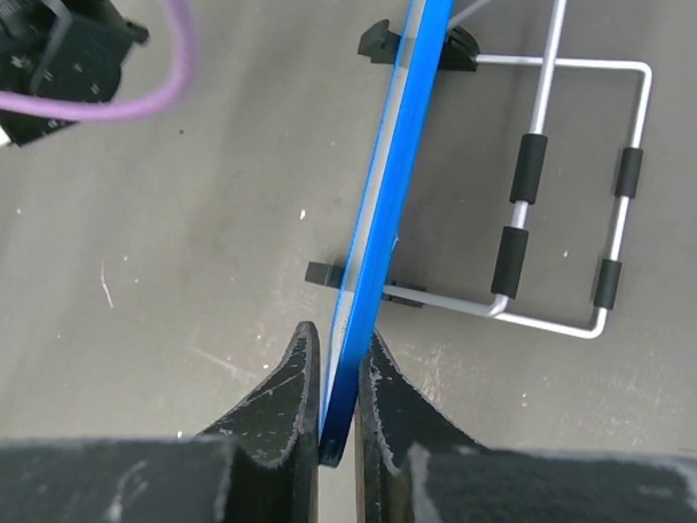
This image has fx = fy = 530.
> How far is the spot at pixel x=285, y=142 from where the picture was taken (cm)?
approx. 36.0 centimeters
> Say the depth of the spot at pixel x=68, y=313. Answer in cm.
approx. 42.4 centimeters
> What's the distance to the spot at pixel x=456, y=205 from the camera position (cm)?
approx. 31.4 centimeters
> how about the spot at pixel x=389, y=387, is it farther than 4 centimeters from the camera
yes
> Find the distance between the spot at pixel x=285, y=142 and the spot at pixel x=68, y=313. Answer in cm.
approx. 23.0 centimeters
